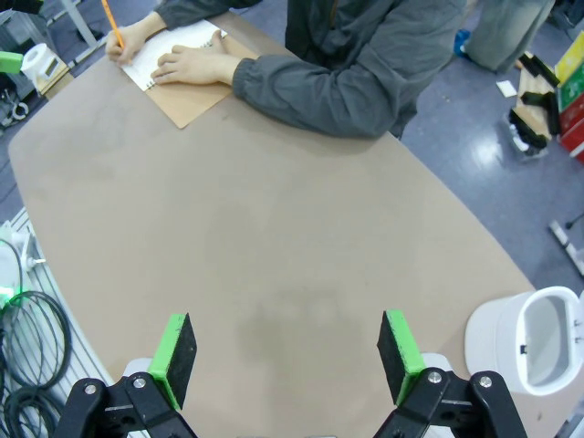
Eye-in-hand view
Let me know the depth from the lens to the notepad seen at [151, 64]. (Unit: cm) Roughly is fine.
58 centimeters or so.
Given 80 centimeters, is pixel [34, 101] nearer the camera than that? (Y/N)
N
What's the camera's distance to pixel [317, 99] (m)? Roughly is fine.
Roughly 0.46 meters.
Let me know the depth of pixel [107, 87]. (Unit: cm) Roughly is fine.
Approximately 57 centimeters.
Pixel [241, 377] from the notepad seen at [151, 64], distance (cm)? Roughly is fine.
It's about 61 centimeters.
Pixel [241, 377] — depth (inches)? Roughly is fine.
It's about 17 inches away.
